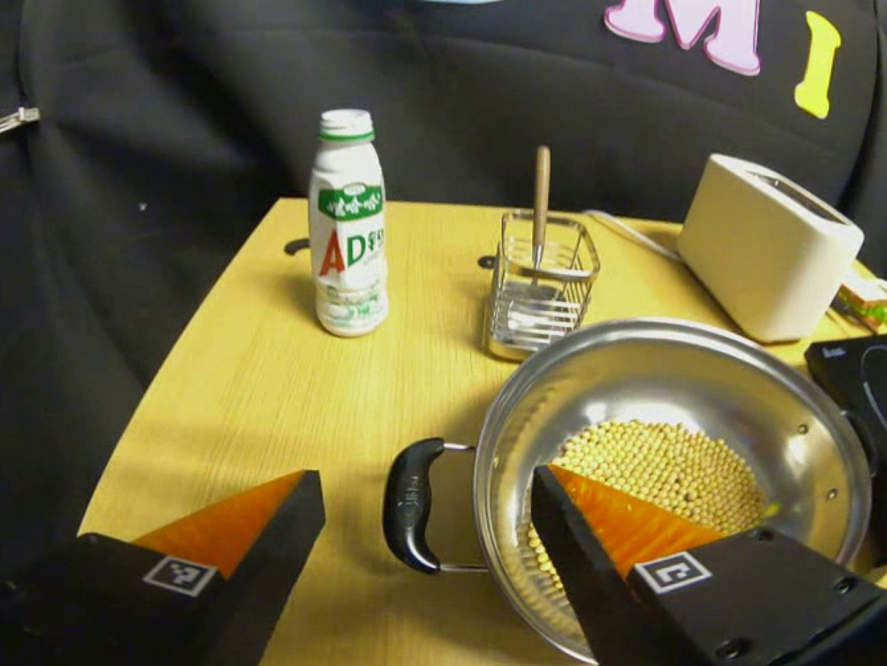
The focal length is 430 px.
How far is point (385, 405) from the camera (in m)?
0.295
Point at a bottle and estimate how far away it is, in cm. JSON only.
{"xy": [347, 223], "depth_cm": 28.7}
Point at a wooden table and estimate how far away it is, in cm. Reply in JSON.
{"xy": [266, 381], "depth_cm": 29.5}
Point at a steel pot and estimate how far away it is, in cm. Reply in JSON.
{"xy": [677, 408], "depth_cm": 27.5}
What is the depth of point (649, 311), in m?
0.430
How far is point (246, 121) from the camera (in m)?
0.534
